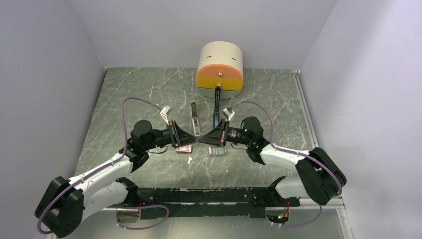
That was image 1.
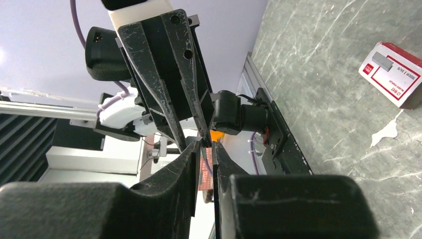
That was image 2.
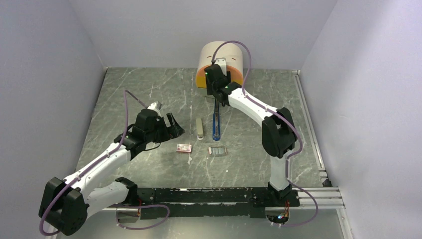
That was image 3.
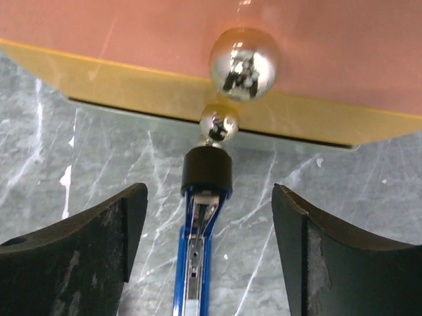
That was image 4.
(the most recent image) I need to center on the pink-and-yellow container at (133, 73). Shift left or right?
left
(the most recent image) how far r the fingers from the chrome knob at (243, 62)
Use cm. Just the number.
7.9
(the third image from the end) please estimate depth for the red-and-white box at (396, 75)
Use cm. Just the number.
20.6
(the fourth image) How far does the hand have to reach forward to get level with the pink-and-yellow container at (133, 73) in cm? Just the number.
3.2
